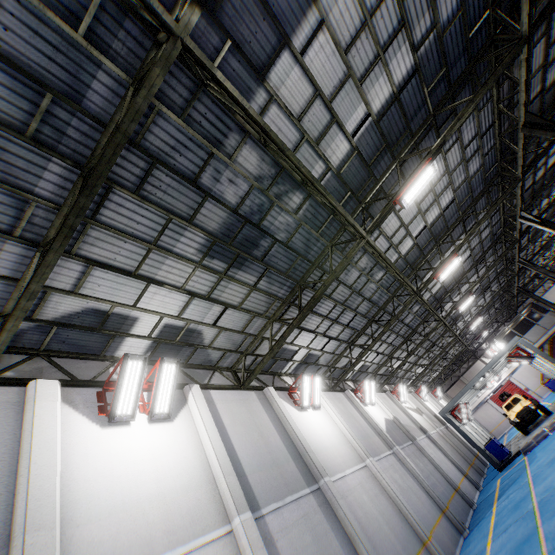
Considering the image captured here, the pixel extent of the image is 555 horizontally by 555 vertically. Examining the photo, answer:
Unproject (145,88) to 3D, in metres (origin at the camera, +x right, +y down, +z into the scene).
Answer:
(-2.11, -3.02, 4.42)

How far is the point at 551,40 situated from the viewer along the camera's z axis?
11070mm

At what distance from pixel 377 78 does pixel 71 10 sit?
7.18m

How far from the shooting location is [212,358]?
10883 mm

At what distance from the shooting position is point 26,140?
15.8 ft

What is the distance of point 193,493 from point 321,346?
9.80m

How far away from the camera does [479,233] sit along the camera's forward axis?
18047mm

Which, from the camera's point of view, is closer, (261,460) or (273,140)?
(273,140)

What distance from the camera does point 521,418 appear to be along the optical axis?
20.2 meters

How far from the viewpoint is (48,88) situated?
462cm

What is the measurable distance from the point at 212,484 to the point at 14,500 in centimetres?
393

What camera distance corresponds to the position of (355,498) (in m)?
9.99

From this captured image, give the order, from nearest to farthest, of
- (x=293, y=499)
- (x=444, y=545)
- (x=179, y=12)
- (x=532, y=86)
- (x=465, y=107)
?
1. (x=179, y=12)
2. (x=293, y=499)
3. (x=465, y=107)
4. (x=444, y=545)
5. (x=532, y=86)

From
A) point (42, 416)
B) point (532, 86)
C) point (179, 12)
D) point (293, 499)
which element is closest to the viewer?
point (179, 12)

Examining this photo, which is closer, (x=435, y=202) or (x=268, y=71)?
(x=268, y=71)

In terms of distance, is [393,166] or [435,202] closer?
[393,166]

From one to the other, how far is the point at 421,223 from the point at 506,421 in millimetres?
42413

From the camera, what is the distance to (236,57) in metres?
5.84

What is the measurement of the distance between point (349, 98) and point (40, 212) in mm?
8035

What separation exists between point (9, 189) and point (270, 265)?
22.0ft

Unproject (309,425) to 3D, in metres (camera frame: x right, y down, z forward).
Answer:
(1.37, 6.41, 12.03)

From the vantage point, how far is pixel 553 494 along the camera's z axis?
8.67 m

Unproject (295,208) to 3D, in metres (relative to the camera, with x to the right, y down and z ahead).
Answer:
(0.57, -2.21, 8.91)
